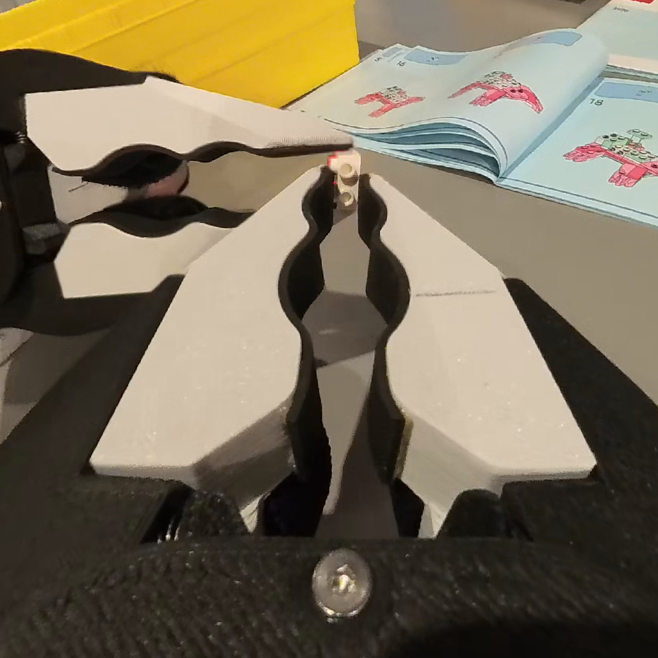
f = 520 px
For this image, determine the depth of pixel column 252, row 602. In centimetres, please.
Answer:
5.6 centimetres
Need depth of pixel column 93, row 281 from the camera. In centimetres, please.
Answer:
17.1 centimetres
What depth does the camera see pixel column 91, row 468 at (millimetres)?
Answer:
71 millimetres
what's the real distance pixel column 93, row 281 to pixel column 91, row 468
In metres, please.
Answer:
0.116 metres
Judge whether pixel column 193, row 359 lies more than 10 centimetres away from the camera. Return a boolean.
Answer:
False
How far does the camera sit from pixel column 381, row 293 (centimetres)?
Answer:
10.9 centimetres
